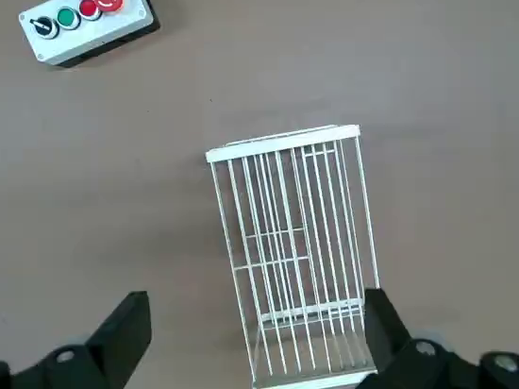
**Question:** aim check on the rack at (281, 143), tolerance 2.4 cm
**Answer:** no

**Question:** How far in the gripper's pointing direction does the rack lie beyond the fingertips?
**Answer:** about 27.2 cm

